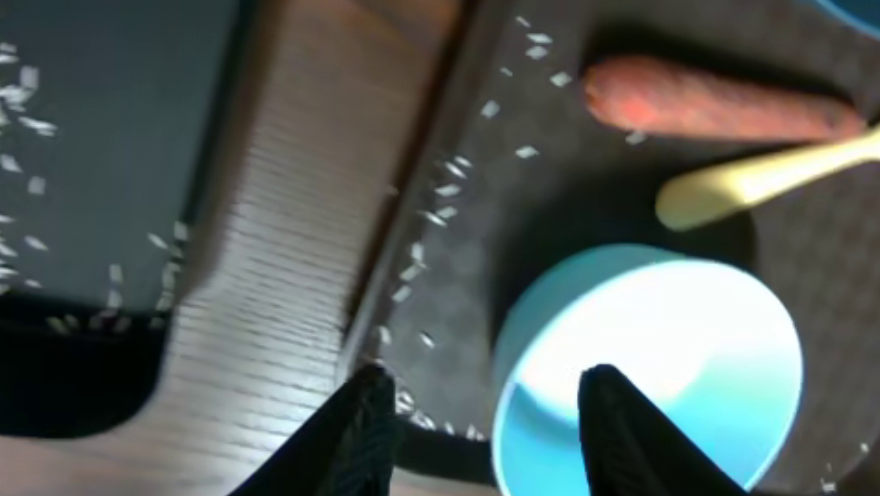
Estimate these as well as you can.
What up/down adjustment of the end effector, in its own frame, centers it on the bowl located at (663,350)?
down 10.5 centimetres

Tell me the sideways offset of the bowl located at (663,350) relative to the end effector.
right 7.9 centimetres

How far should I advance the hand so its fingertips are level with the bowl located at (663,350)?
about 13.0 centimetres

